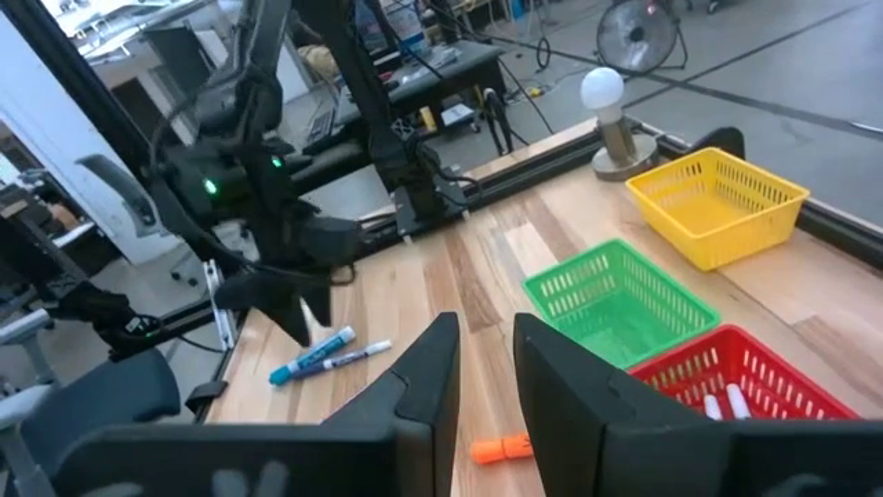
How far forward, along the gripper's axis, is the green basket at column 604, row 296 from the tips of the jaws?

Roughly 33.2 centimetres.

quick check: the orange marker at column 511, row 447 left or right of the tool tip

Right, as far as I can tell.

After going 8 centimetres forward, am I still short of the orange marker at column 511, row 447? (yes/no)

yes

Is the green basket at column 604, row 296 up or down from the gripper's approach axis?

For pointing at the green basket at column 604, row 296, the required vertical shift in the end effector's frame is down.

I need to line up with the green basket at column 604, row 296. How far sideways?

Roughly 16.0 centimetres to the right for the green basket at column 604, row 296.

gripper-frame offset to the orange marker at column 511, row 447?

The fingertips will meet the orange marker at column 511, row 447 after a gripper-frame move of 4.4 centimetres to the right, 22.3 centimetres down and 18.9 centimetres forward.

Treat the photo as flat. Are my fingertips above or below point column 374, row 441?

In the photo, the fingertips are above point column 374, row 441.

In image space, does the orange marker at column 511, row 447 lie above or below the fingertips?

In the shot, the orange marker at column 511, row 447 is below the fingertips.

